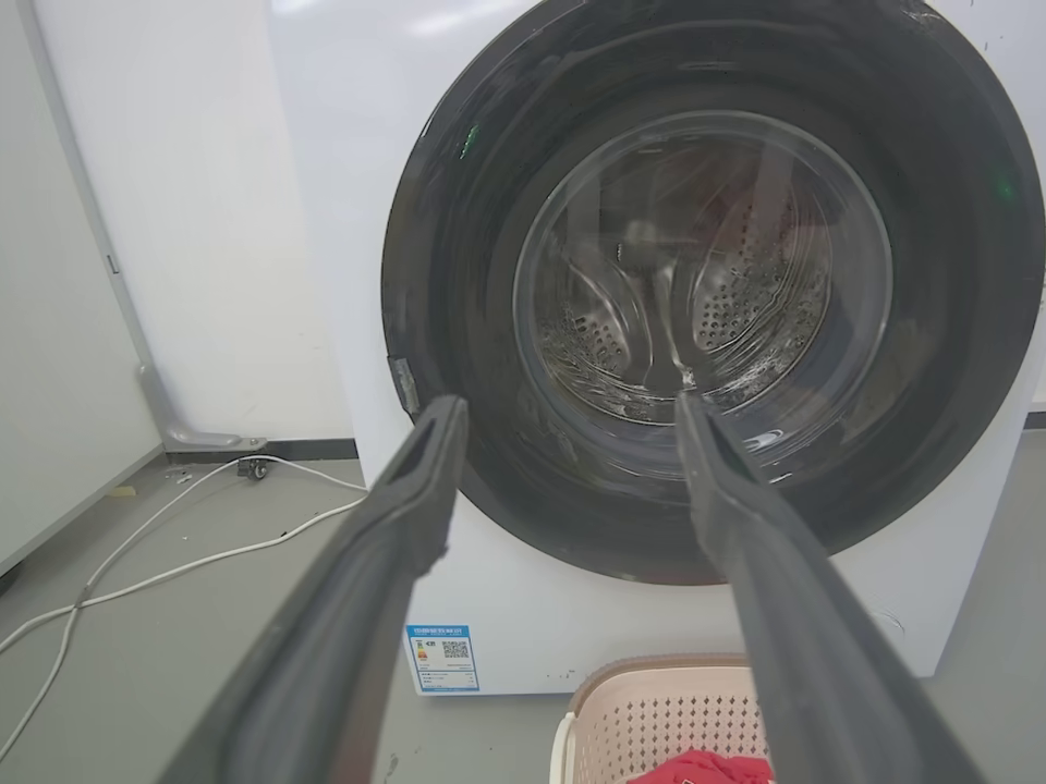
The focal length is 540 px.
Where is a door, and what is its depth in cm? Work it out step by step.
Pixel: (957, 273)
Endpoints: (381, 292), (1041, 292)
Span in pixels = 1041 - 381 = 660 px
Real span ≈ 48.5 cm
Depth = focal length * real span / span in pixels = 540 * 48.5 / 660 = 39.7 cm
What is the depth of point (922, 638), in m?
0.583
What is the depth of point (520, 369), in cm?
46.9
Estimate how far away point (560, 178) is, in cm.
39.6
